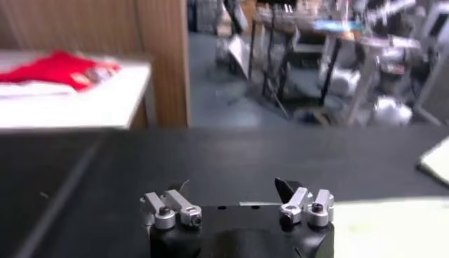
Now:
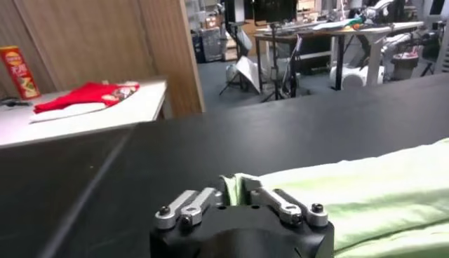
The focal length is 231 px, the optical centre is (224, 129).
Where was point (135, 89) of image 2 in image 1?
[114, 71]
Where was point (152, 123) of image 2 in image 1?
[128, 131]
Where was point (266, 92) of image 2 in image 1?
[254, 79]
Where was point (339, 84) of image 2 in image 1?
[327, 86]
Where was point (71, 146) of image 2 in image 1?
[23, 149]
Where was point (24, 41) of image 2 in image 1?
out of view
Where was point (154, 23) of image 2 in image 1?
out of view
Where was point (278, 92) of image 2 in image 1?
[266, 84]
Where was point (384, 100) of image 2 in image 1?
[382, 152]
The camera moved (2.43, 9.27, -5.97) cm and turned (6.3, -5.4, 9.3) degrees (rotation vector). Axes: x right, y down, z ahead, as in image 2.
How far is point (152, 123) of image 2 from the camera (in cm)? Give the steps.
Same point in image 1: (128, 131)
Lens distortion: small
With the camera's turn undone = (128, 131) rotated by (-6.3, 5.4, -9.3) degrees = (155, 169)
Shift in y = 169 - 123 = 46 px
Pixels from centre = 169 - 129 = 40 px
Depth = (focal length * move down - pixels from centre * move ahead) / shift = (231 * 9.27 - 40 * (-5.97)) / 46 = (2141.37 - (-238.8)) / 46 = 2380.17 / 46 = 51.7 cm
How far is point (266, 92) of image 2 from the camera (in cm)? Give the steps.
Same point in image 1: (254, 79)
Lens distortion: small
With the camera's turn undone = (254, 79) rotated by (-6.3, 5.4, -9.3) degrees = (269, 99)
Shift in y = 99 - 92 = 7 px, too small to triangulate
Depth by eye ≈ 317.8 cm
